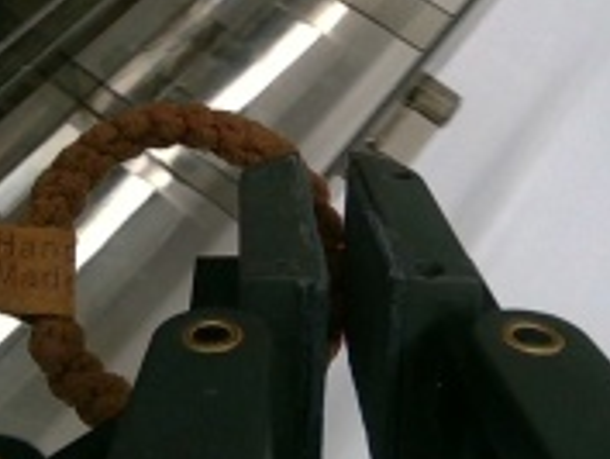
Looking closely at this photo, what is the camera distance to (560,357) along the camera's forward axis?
0.070 metres

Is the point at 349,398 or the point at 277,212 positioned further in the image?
the point at 349,398

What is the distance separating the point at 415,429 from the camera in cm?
8.2

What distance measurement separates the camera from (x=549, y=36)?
306mm

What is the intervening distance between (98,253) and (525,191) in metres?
0.153

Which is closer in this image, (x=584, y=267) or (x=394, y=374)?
(x=394, y=374)

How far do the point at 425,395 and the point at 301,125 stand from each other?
203 millimetres

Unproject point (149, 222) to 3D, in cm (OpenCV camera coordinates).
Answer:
(-5.3, -0.3, 25.3)

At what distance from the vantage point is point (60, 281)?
97 mm

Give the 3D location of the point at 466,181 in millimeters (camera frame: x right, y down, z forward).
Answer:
(58, -18, 275)

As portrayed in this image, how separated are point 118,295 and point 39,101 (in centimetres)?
9.2

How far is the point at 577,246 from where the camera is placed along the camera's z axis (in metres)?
0.270

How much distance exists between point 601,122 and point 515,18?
0.055m

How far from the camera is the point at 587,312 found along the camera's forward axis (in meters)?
0.260

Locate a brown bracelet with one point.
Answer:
(108, 250)

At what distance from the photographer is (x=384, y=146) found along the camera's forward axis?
0.564 ft

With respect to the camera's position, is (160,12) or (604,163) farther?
(604,163)

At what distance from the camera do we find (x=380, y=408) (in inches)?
3.28
